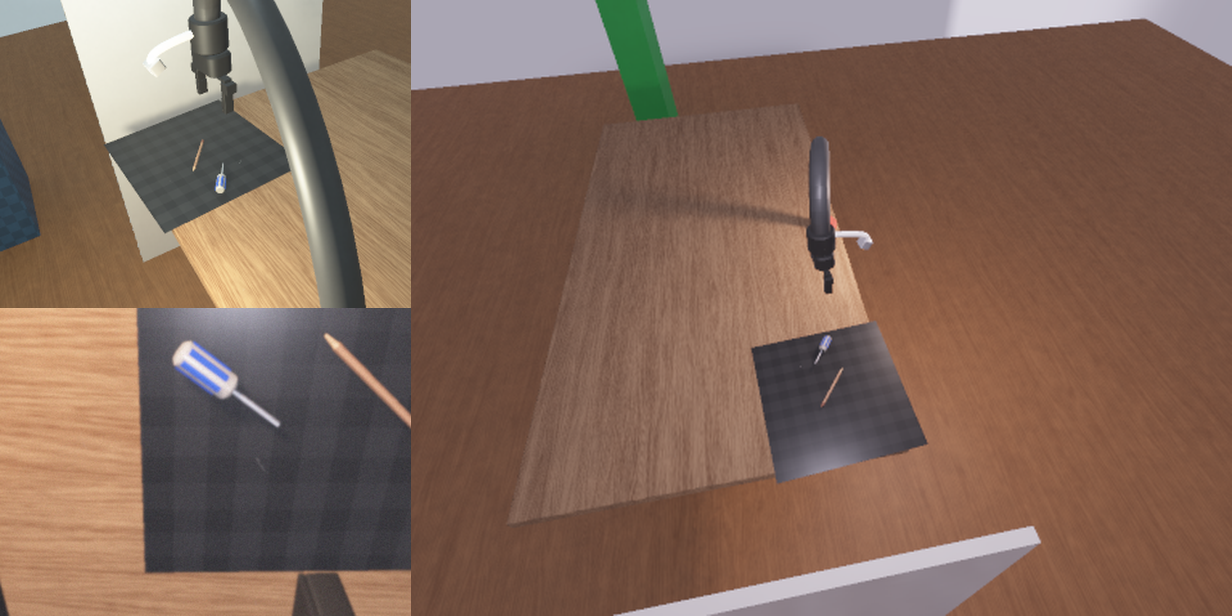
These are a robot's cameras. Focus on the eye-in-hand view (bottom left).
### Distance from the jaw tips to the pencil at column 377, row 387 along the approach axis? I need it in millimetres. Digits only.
240

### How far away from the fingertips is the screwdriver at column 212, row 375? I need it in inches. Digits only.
8.8

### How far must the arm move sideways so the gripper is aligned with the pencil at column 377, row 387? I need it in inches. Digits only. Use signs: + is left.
-6.3

